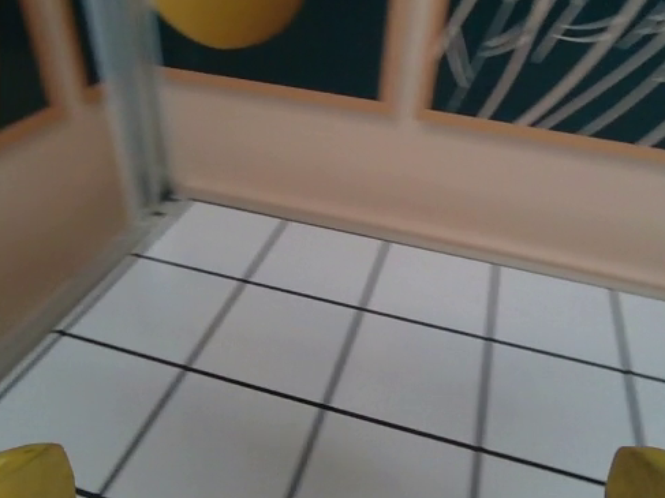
Question: From this vantage point, how far off is the point at (302, 199), in cm?
Answer: 56.4

Question: Estimate the camera's range to the point at (422, 139). Answer in cm.
Answer: 49.0

Question: Work out how far the point at (77, 449) is from the camera's viewpoint. Answer in cm.
Answer: 31.1

Question: Give me the depth of the point at (180, 280). Answer in cm.
Answer: 44.3

Question: From this vantage point, how far off is the point at (497, 246), in cm?
Answer: 52.3

Question: What is the distance between the camera and the point at (395, 314), in cm?
Answer: 42.2

